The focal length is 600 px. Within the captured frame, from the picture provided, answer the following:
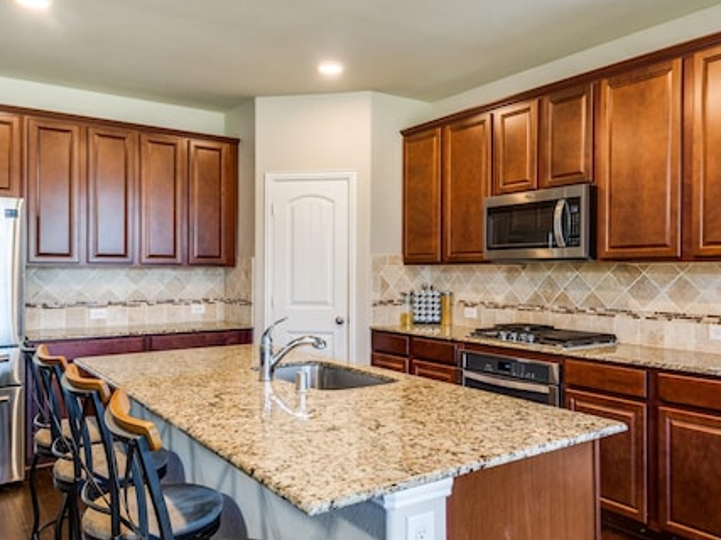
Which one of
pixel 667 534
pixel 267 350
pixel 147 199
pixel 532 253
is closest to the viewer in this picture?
pixel 267 350

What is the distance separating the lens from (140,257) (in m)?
4.53

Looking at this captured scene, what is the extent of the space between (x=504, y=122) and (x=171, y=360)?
8.30 ft

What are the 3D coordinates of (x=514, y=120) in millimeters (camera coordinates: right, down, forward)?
(970, -945, 3839)

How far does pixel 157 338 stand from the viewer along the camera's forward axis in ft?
14.2

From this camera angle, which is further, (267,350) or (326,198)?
(326,198)

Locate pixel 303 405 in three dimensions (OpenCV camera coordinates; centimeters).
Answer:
(-18, 43, 190)

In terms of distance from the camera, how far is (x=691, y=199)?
2.95m

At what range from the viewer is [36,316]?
14.4 feet

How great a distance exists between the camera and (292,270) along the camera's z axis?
4.65m

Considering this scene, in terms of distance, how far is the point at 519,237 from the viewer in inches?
148

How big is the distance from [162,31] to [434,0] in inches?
61.1

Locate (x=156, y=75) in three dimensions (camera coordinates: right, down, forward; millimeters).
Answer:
(-1444, -1375, 4241)

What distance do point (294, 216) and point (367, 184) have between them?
0.61 m

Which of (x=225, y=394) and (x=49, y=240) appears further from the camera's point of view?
(x=49, y=240)

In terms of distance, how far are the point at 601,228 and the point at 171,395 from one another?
2464mm

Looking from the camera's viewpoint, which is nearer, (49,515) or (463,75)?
(49,515)

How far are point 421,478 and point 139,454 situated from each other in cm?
57

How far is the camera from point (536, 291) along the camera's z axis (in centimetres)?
412

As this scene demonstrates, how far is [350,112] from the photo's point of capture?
464cm

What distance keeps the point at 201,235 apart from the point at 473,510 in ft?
12.5

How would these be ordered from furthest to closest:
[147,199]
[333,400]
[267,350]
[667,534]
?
[147,199]
[667,534]
[267,350]
[333,400]

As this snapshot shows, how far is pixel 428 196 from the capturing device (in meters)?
4.51
